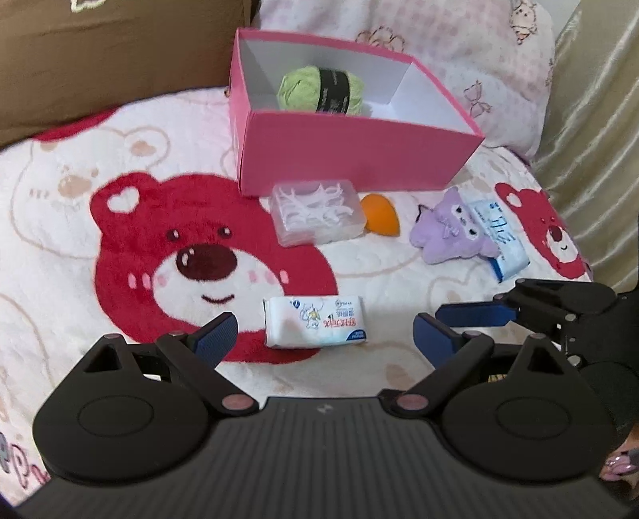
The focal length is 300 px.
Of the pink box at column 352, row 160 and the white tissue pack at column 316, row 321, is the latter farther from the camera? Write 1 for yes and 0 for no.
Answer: 0
